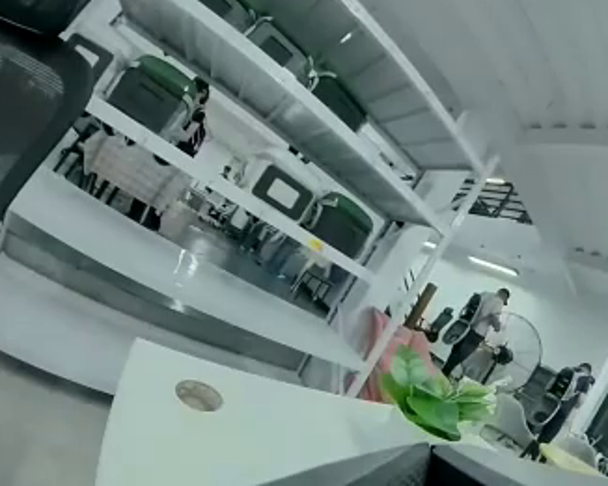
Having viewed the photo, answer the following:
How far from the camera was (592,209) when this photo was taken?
185.7cm

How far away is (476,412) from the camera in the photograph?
0.273 meters

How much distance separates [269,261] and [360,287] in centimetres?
325.9

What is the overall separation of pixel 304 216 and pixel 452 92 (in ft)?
5.901

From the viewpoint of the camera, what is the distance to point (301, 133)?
1438mm

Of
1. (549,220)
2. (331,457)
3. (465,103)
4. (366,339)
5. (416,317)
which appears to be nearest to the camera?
(331,457)

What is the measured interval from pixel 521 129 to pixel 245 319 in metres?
2.579

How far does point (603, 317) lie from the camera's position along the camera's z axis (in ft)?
7.897

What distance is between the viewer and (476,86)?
1803mm

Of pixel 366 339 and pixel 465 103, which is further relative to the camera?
pixel 465 103

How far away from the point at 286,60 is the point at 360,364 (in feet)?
4.612

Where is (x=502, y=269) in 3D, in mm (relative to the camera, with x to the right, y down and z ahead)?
(3394, 335, 4062)

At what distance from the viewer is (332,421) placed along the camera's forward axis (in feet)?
1.265

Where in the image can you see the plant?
[433, 391]

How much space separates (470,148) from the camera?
4.227 feet

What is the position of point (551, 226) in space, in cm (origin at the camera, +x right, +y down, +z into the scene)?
(271.6, -34.7, 239.9)

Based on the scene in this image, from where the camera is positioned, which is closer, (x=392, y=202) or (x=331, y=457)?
(x=331, y=457)

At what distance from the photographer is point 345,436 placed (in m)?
0.355
